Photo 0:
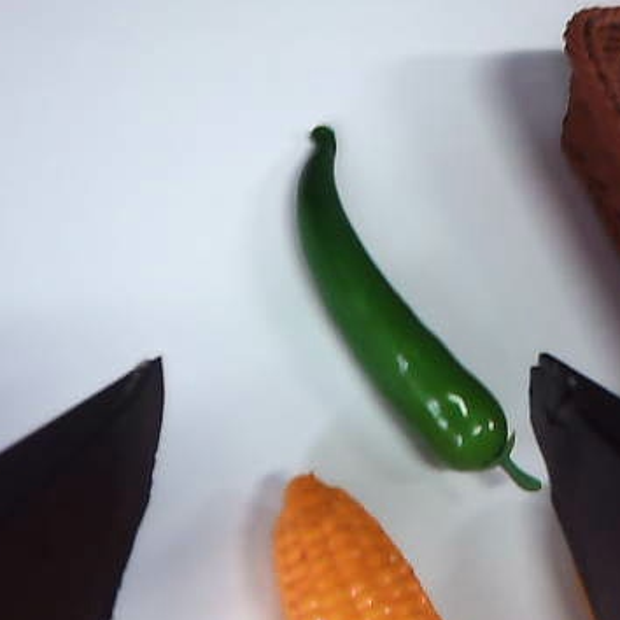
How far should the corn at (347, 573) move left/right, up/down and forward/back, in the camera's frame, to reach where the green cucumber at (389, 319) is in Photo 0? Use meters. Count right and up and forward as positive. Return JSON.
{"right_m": 0.015, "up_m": 0.064, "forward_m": 0.066}
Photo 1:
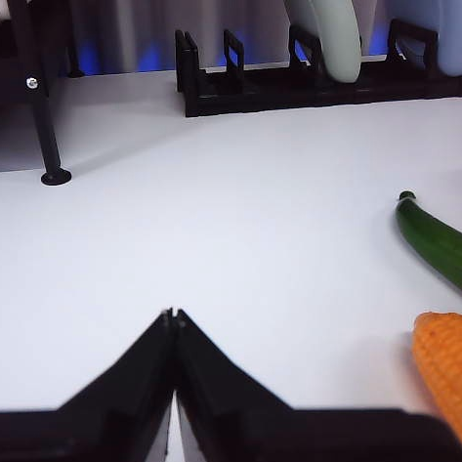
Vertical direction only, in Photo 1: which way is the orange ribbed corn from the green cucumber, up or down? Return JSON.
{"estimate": "down"}
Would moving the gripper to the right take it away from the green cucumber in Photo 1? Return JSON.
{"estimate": false}
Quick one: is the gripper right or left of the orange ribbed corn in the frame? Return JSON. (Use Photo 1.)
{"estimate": "left"}
